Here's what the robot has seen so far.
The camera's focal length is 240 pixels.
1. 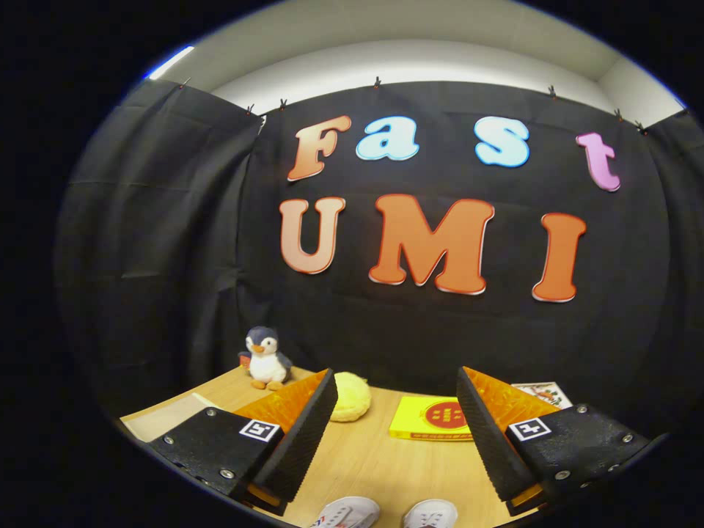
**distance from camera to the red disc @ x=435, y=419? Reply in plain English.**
The red disc @ x=435, y=419 sits about 41.0 centimetres away.

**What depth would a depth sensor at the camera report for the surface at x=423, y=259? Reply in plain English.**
Depth: 66.2 centimetres.

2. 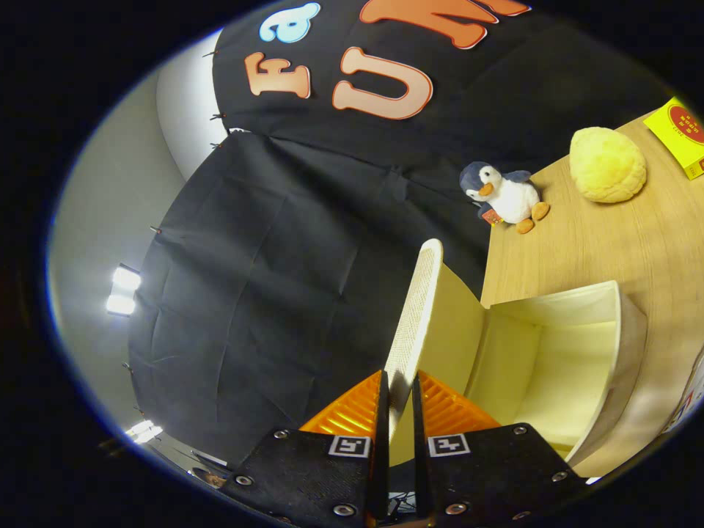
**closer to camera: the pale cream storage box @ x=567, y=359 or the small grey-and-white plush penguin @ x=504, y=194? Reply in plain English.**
I'd say the pale cream storage box.

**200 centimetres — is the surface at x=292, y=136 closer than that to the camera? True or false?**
True

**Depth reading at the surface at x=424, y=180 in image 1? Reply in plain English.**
I'd estimate 65.4 centimetres.

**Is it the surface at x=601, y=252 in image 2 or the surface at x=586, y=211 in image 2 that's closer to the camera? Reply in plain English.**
The surface at x=601, y=252 in image 2, by the look of it.

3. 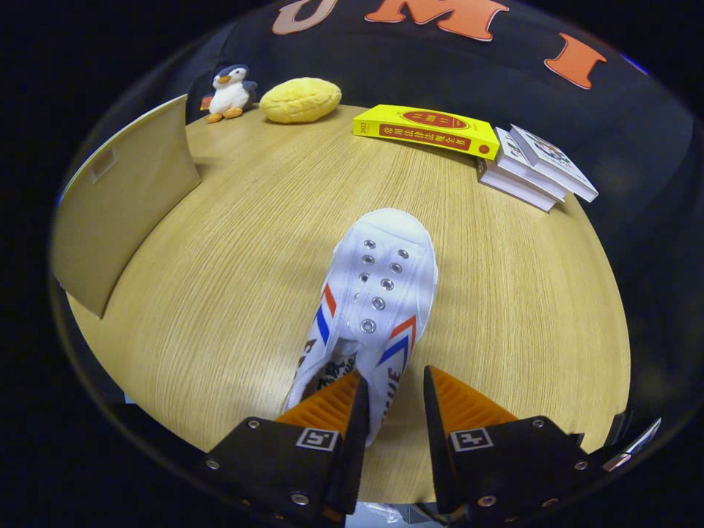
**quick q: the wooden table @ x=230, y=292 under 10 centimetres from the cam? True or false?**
False

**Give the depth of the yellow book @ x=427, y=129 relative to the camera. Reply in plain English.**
The camera is 32.2 centimetres from the yellow book @ x=427, y=129.

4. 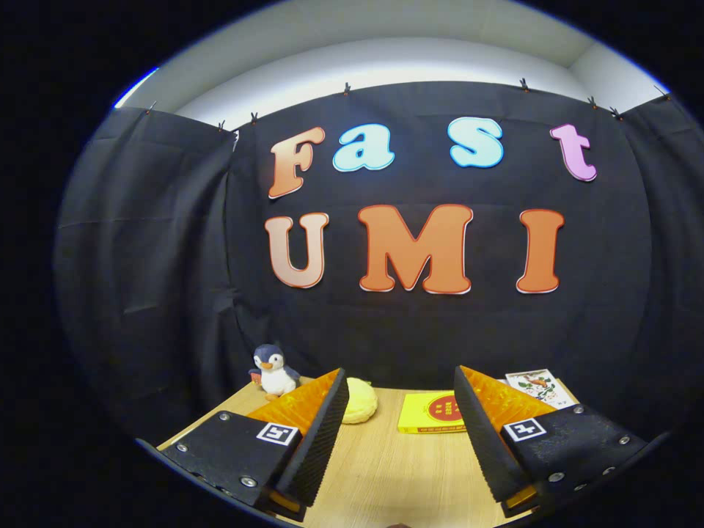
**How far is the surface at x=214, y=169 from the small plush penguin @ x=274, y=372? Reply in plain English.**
They're about 105.6 centimetres apart.

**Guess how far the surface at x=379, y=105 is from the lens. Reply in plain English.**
Close to 69.7 centimetres.

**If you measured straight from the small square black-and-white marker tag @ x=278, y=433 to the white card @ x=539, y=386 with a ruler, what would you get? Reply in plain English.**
Estimated: 67.0 centimetres.

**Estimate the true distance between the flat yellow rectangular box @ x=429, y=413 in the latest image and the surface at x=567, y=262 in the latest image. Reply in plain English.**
64.1 centimetres or so.

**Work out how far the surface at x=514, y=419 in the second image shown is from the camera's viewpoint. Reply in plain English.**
Close to 26.0 centimetres.

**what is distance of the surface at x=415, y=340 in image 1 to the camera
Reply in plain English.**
About 67.5 centimetres from the camera.

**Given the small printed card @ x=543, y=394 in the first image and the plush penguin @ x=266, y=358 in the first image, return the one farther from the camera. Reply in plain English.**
The plush penguin is the more distant one.

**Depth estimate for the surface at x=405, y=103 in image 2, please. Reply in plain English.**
The surface at x=405, y=103 in image 2 sits about 53.5 centimetres away.

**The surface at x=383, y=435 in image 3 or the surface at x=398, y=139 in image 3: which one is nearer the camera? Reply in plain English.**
Looks like the surface at x=383, y=435 in image 3.

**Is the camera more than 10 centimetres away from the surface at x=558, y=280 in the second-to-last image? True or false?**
True

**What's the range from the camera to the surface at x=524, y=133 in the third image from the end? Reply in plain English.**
It's roughly 43.8 centimetres from the lens.

